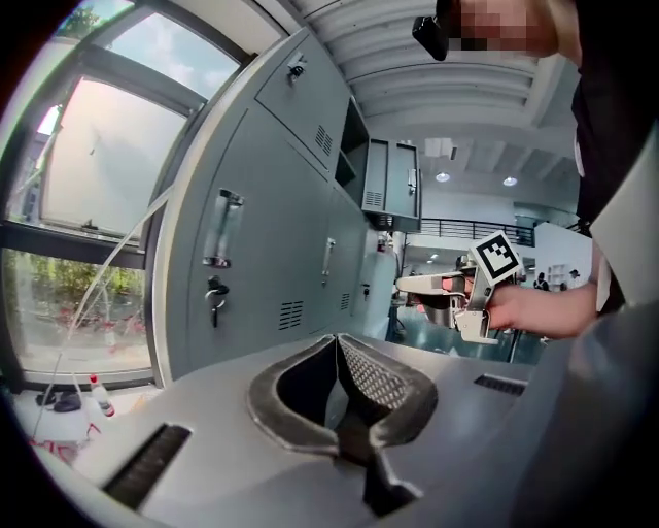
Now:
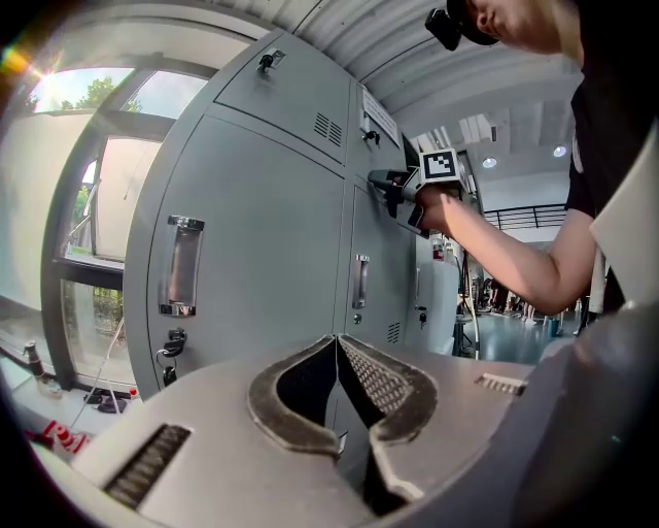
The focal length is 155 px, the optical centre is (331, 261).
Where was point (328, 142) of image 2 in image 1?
[322, 152]
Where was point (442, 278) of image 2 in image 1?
[381, 266]
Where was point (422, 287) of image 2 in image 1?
[367, 269]
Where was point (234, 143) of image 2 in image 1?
[266, 142]
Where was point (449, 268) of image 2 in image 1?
[389, 259]
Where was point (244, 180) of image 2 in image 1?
[271, 174]
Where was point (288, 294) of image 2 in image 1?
[288, 259]
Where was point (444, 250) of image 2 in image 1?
[386, 245]
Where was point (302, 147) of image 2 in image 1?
[306, 154]
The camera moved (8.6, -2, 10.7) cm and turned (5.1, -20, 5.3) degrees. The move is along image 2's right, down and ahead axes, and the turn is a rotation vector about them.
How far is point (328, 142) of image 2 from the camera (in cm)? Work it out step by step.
Same point in image 1: (322, 152)
Lens distortion: too large to triangulate
Estimated depth ~ 26.9 cm
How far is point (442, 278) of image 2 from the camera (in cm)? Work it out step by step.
Same point in image 1: (381, 266)
Lens distortion: too large to triangulate
Estimated depth ~ 67.4 cm
